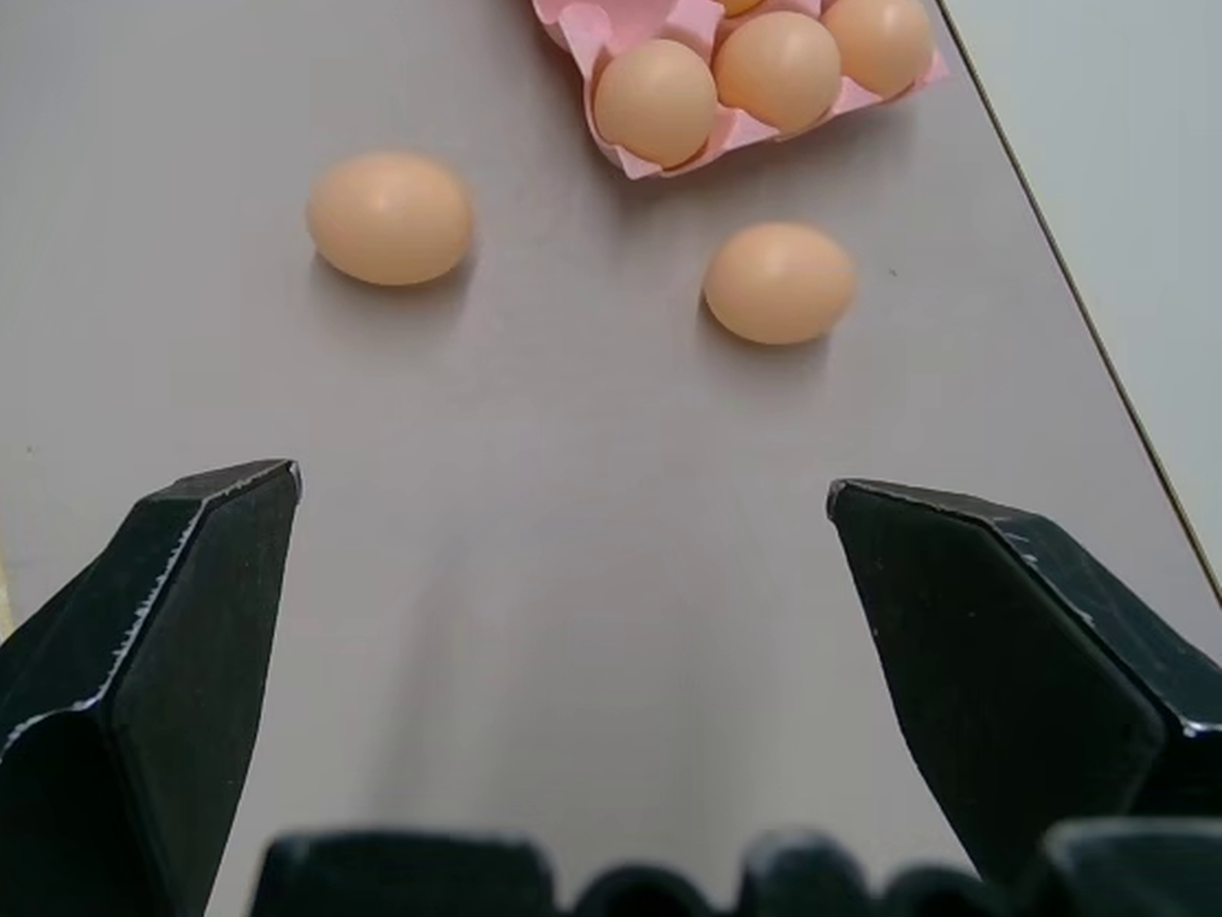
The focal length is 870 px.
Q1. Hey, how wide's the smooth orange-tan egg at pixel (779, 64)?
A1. 4.0 cm.

